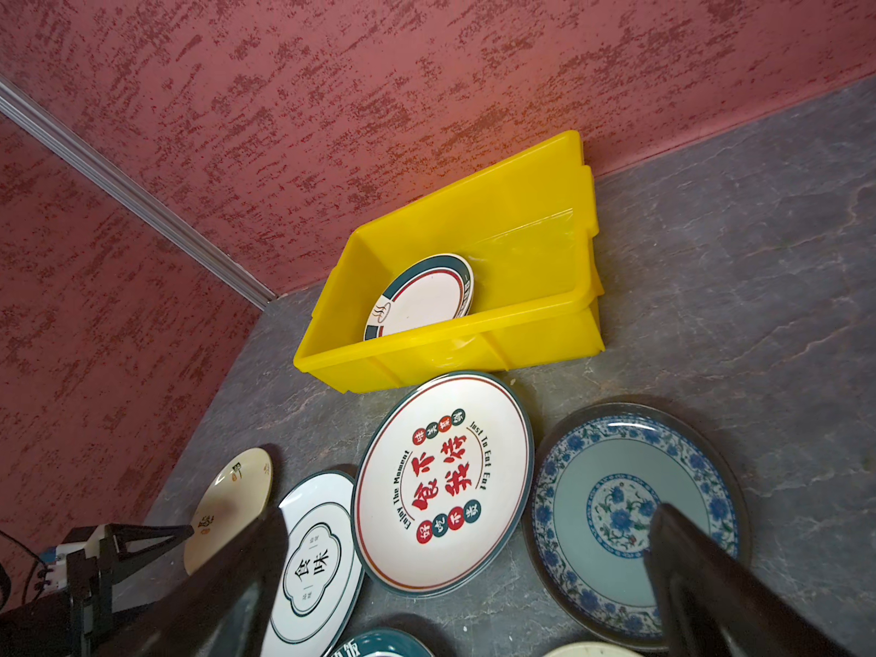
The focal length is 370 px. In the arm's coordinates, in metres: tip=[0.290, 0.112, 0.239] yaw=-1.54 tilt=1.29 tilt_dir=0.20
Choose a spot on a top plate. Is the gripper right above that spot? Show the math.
Top plate: at (426, 297)
Going straight down, the gripper lands at: (636, 632)
Offset right in the picture ≈ -0.169 m
Offset up in the picture ≈ 0.366 m
Picture right, in the arm's axes = (cos(yaw), sin(yaw)) = (cos(-1.54), sin(-1.54)) = (0.031, -1.000)
Picture up, in the arm's axes = (-sin(yaw), cos(yaw)) = (1.000, 0.031)
Move = offset right * picture right + offset up * picture up = -0.169 * (0.031, -1.000) + 0.366 * (1.000, 0.031) = (0.361, 0.180) m
Target = tip + move = (0.290, 0.112) + (0.361, 0.180) = (0.651, 0.292) m
Length of the move = sqrt(0.361^2 + 0.180^2) = 0.403 m
Lined up (within 0.02 m)? 0.403 >= 0.02, so no
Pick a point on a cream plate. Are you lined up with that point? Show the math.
Cream plate: at (448, 461)
Going straight down, the gripper lands at: (636, 632)
Offset right in the picture ≈ -0.139 m
Offset up in the picture ≈ 0.135 m
Picture right, in the arm's axes = (cos(yaw), sin(yaw)) = (cos(-1.54), sin(-1.54)) = (0.031, -1.000)
Picture up, in the arm's axes = (-sin(yaw), cos(yaw)) = (1.000, 0.031)
Move = offset right * picture right + offset up * picture up = -0.139 * (0.031, -1.000) + 0.135 * (1.000, 0.031) = (0.131, 0.143) m
Target = tip + move = (0.290, 0.112) + (0.131, 0.143) = (0.421, 0.255) m
Length of the move = sqrt(0.131^2 + 0.143^2) = 0.194 m
Lined up (within 0.02 m)? 0.194 >= 0.02, so no
